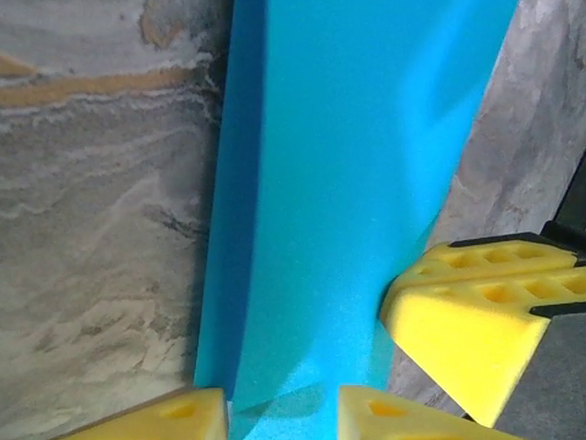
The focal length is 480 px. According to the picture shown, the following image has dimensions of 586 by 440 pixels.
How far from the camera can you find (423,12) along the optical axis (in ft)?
0.318

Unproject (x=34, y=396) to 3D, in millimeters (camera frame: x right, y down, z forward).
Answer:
(-35, 24, 63)

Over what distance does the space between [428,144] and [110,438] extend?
96 mm

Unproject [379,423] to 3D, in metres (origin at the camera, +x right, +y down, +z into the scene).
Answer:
(0.013, 0.031, 0.073)

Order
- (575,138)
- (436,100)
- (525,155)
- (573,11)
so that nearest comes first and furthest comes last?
(436,100) → (573,11) → (525,155) → (575,138)

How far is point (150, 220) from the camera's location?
0.222ft

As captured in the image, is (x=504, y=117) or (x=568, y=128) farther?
(x=568, y=128)

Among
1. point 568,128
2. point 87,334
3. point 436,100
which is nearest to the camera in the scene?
point 87,334

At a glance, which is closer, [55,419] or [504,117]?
[55,419]

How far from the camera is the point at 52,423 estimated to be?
6.7 centimetres

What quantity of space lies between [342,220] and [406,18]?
42 millimetres

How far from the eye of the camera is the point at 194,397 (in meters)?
0.082

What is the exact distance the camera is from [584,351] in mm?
126

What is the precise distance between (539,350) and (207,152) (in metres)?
0.101

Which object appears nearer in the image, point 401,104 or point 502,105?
point 401,104

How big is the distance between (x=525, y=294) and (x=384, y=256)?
42 mm

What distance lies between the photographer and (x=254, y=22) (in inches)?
2.62

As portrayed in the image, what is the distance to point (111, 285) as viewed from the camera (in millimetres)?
66

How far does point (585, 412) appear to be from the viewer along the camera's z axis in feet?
0.441

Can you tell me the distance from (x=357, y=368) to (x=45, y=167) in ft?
0.366

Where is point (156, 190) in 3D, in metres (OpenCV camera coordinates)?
(-0.019, -0.004, 0.066)

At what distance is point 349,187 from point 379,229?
2.2 cm

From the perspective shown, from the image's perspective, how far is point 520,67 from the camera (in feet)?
0.546
